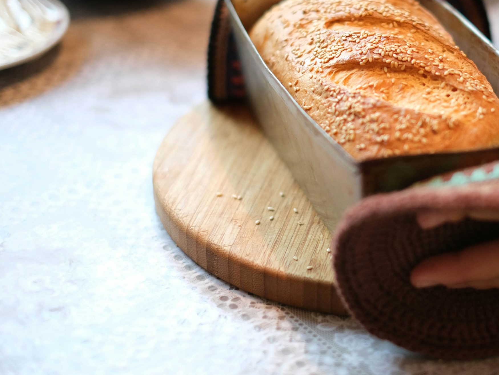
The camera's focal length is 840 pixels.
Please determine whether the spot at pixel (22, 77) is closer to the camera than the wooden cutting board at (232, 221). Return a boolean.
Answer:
False
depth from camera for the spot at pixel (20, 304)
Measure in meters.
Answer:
Approx. 0.430 meters.
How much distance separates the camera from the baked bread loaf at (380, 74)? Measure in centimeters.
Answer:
Approx. 46.6 centimeters.
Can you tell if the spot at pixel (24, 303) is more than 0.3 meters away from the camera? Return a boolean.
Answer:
True
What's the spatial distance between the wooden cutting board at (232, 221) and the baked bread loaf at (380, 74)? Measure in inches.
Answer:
Approx. 4.6 inches.
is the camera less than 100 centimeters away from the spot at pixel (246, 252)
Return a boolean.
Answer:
True
